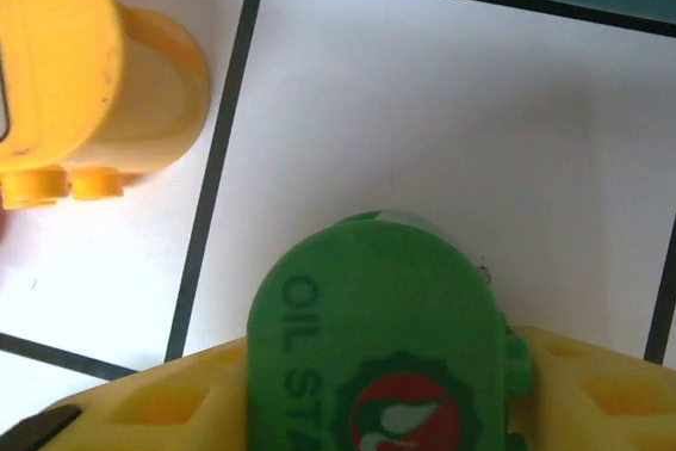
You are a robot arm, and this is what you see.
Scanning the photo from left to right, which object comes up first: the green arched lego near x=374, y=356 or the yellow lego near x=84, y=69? the yellow lego
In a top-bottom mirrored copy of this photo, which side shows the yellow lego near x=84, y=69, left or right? left
